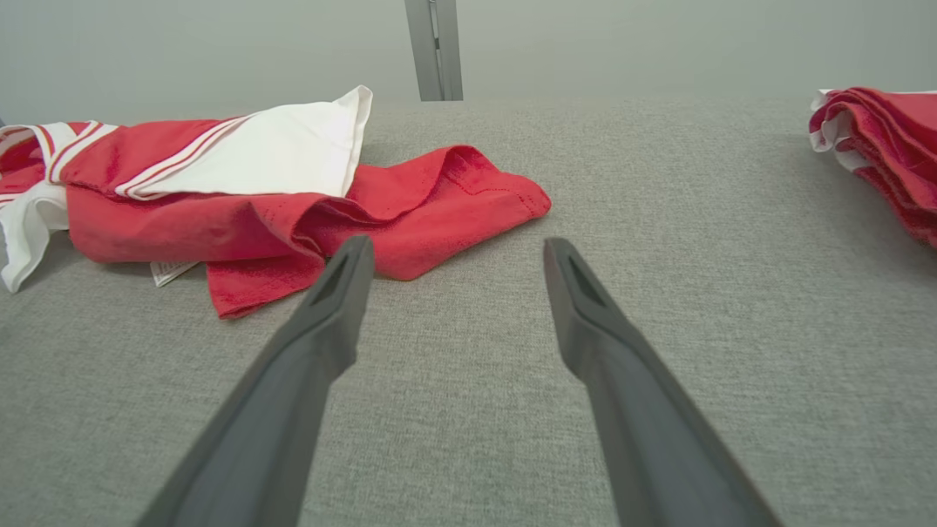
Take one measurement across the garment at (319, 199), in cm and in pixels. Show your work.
Physical size ≈ 31.5 cm
Opposite edges: (6, 236), (519, 176)
Size in the image = √((519 − 6)² + (236 − 176)²) = 516 px
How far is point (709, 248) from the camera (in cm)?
22.1
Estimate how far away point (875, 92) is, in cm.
21.9
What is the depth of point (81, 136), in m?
0.294
